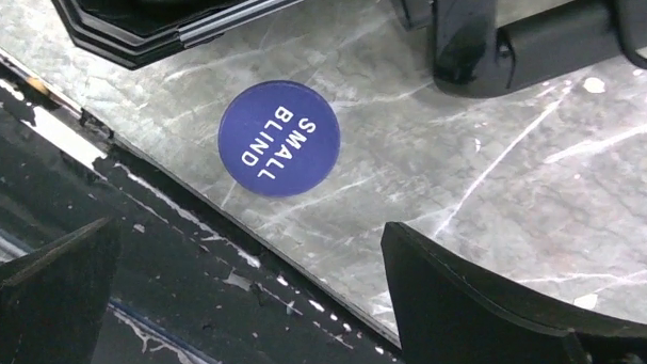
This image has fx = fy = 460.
Width-wise, the blue disc located at (279, 132) comes in at 47 millimeters.
As far as I can tell, the blue disc located at (279, 132) is 180 millimeters from the camera.
